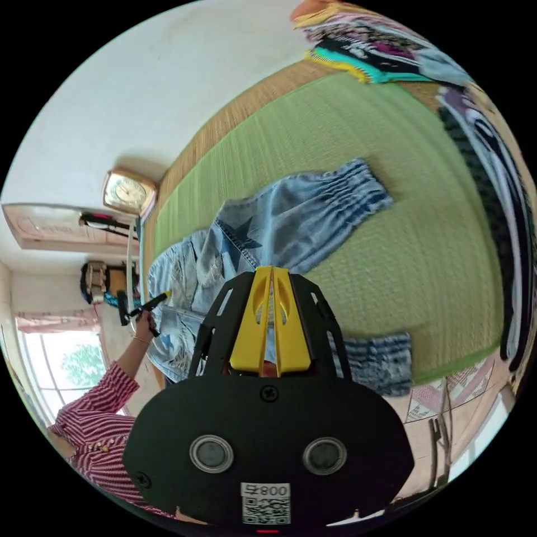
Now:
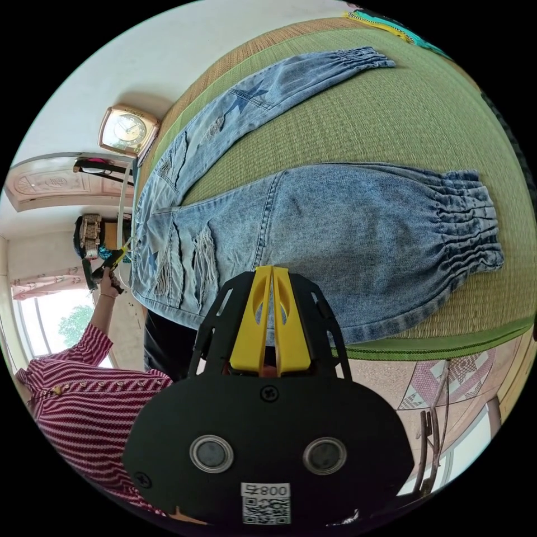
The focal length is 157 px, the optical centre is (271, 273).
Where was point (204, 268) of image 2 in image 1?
hidden
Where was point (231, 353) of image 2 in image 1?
on the gripper
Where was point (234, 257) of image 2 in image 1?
hidden
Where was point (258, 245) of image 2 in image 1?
hidden
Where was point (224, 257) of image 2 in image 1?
hidden
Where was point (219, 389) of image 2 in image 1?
on the gripper
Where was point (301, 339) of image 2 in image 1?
on the gripper
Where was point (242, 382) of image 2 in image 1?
on the gripper
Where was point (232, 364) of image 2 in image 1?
on the gripper
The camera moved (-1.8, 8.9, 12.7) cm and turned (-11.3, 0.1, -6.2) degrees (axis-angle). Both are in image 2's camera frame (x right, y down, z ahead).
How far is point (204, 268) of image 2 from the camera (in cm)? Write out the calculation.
Match in image 1: hidden, so can't triangulate
Depth: about 26.3 cm
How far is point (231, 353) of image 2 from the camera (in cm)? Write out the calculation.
Match in image 1: it moves with the camera, so can't triangulate
Depth: about 6.3 cm
